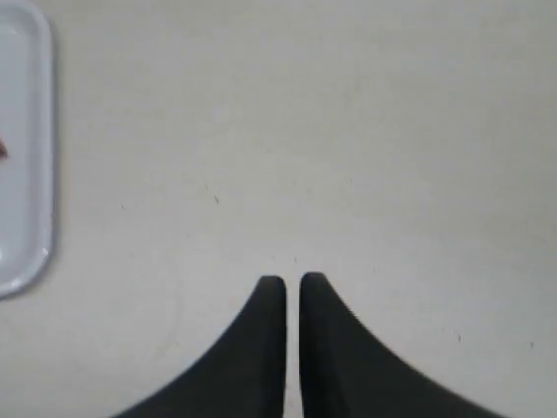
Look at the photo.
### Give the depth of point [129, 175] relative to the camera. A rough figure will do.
32 cm

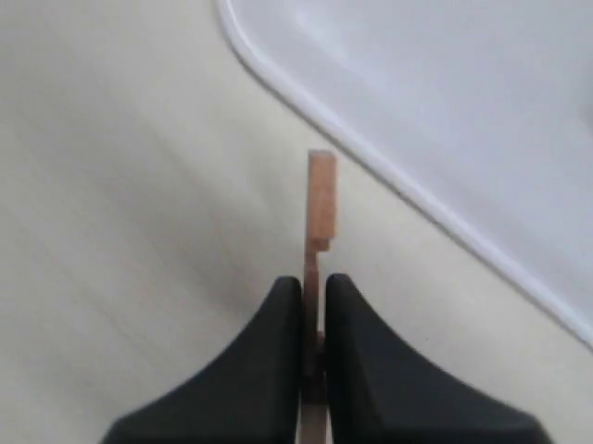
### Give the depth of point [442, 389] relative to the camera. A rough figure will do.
6 cm

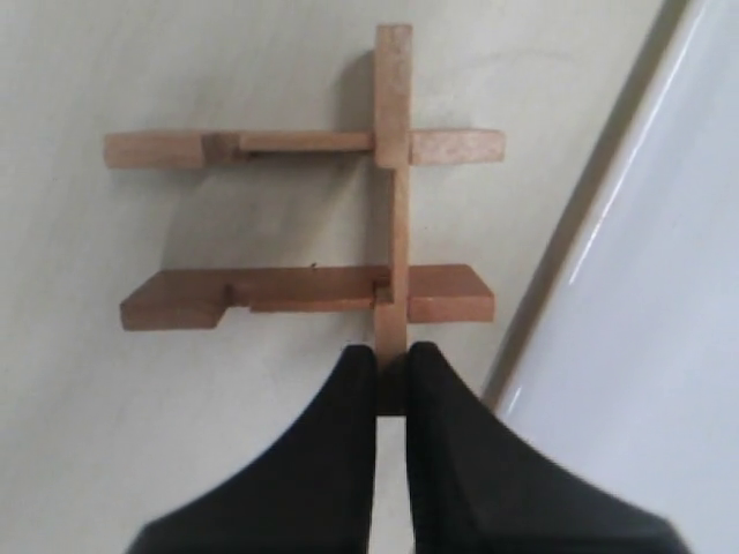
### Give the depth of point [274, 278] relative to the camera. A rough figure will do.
13 cm

